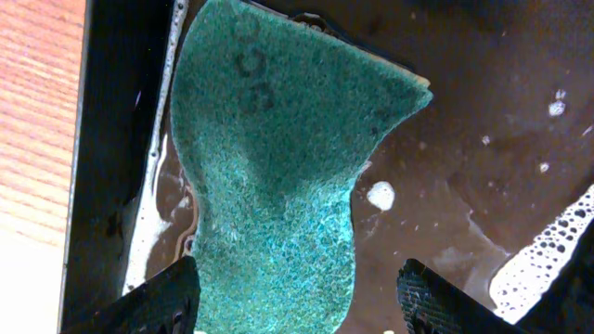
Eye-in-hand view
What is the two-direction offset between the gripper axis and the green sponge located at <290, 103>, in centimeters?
The in-plane displacement from the gripper axis to the green sponge located at <290, 103> amounts to 0.2 centimeters left and 4.6 centimeters up.
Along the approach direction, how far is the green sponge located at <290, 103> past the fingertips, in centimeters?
In the gripper's forward direction, the gap from the tips to the green sponge located at <290, 103> measures 3.2 centimeters.
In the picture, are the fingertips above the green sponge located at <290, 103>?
No.
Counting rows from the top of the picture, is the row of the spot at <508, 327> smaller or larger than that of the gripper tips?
The row number is larger for the spot at <508, 327>.
